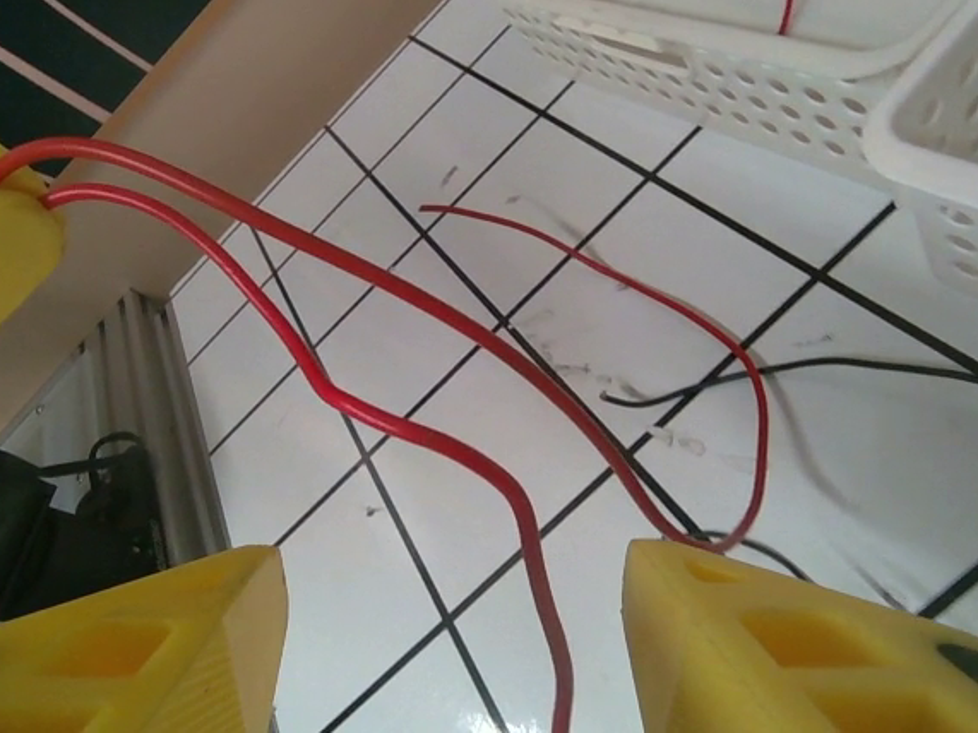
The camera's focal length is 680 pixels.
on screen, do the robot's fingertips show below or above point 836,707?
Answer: above
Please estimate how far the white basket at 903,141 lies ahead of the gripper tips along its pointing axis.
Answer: 10.8 cm
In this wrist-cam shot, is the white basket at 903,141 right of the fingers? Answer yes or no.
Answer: yes
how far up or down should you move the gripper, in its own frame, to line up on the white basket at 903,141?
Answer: 3.9 cm up
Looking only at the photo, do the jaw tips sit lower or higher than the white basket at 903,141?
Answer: lower
